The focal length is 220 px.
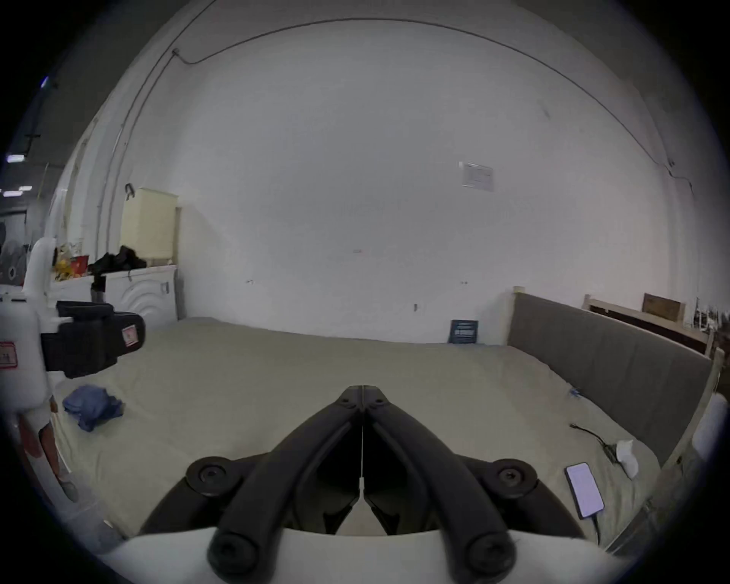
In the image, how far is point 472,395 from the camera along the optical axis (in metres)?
0.607

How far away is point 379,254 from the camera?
1138 mm

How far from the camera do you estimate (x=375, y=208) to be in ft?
3.637

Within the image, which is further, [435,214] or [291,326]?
[291,326]

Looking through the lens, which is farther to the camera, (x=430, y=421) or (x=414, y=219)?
(x=414, y=219)

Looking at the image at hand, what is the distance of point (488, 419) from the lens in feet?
1.570

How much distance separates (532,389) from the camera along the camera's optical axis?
57.5cm

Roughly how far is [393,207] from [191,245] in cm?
138.7

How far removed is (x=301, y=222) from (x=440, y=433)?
3.782 ft

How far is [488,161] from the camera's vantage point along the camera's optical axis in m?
1.028

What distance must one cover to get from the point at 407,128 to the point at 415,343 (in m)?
1.244

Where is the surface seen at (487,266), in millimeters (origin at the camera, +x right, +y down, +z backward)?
(707, -149, -1114)

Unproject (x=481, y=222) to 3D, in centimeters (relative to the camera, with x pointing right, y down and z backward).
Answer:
(66.8, -40.3, -108.4)

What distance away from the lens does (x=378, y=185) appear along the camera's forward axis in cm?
109.0

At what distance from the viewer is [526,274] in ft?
3.616

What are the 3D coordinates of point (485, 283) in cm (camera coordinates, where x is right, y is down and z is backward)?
(69.3, -5.0, -112.8)

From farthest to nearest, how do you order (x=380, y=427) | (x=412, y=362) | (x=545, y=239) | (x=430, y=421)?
(x=545, y=239) > (x=412, y=362) > (x=430, y=421) > (x=380, y=427)

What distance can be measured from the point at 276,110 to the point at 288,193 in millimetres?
682

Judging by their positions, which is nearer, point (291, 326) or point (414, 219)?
point (414, 219)

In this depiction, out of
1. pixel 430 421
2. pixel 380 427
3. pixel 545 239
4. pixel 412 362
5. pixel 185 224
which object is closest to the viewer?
pixel 380 427

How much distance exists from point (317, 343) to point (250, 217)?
2.783ft

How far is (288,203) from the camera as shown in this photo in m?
1.125

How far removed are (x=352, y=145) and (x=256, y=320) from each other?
1.193 metres
